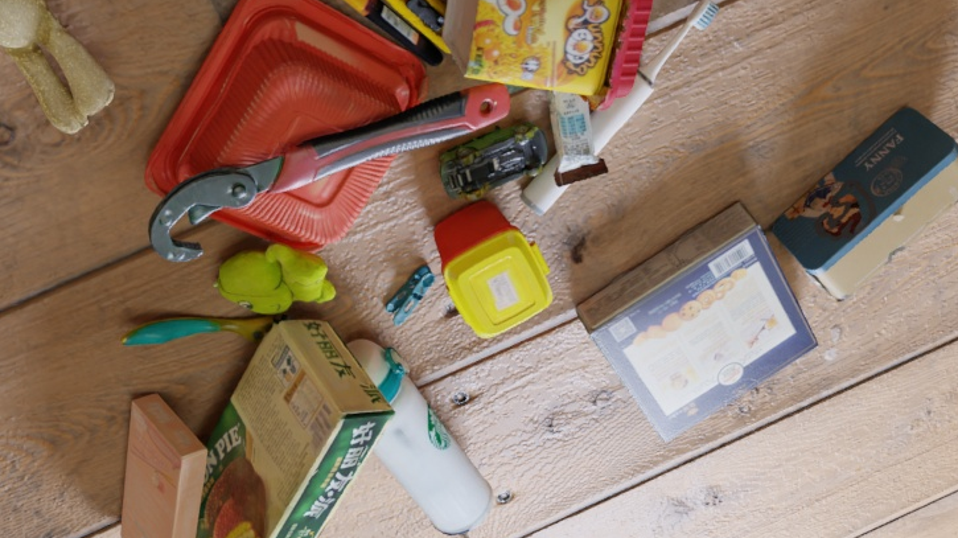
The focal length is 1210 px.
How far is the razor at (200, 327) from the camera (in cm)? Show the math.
Edge pixels: (128, 333), (271, 326)
Real size parallel to the image plane ≈ 11.7 cm
Size in the image = √((271 - 128)² + (333 - 326)²) = 143 px
Distance from the camera = focal length × real size / size in the image = 1210 × 11.7 / 143 = 99.0 cm
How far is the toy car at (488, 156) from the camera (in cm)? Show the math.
Edge pixels: (440, 180), (547, 139)
Real size parallel to the image plane ≈ 9.1 cm
Size in the image = √((547 - 440)² + (180 - 139)²) = 115 px
Distance from the camera = focal length × real size / size in the image = 1210 × 9.1 / 115 = 95.7 cm
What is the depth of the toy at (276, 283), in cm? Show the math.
Edge pixels: (218, 291), (327, 266)
Real size parallel to the image plane ≈ 8.8 cm
Size in the image = √((327 - 218)² + (291 - 266)²) = 112 px
Distance from the camera = focal length × real size / size in the image = 1210 × 8.8 / 112 = 95.1 cm
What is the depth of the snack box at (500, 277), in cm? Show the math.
Edge pixels: (459, 208), (521, 323)
Real size parallel to the image plane ≈ 10.7 cm
Size in the image = √((521 - 459)² + (323 - 208)²) = 131 px
Distance from the camera = focal length × real size / size in the image = 1210 × 10.7 / 131 = 98.8 cm
